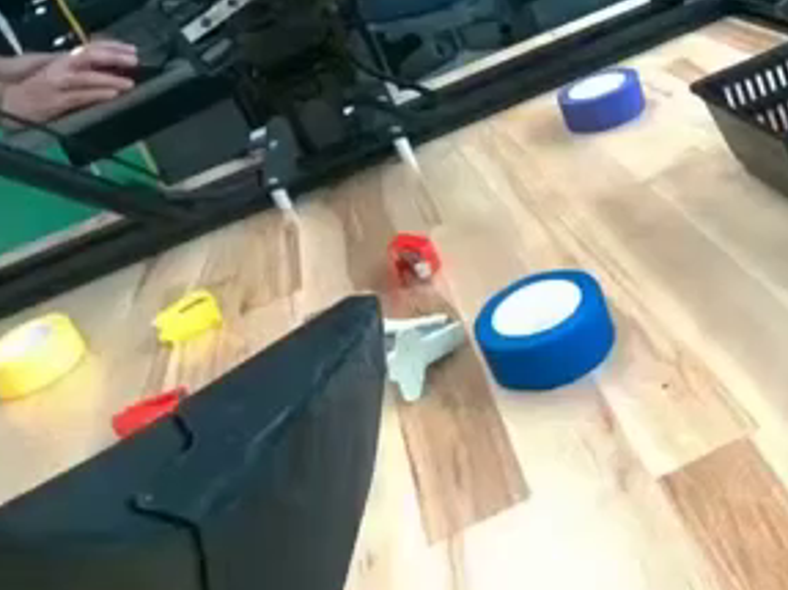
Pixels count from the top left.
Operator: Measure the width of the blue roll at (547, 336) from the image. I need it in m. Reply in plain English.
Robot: The width of the blue roll at (547, 336) is 0.059 metres.
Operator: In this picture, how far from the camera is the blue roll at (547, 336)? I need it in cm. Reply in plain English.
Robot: Along the camera's viewing axis, the blue roll at (547, 336) is 39.0 centimetres out.
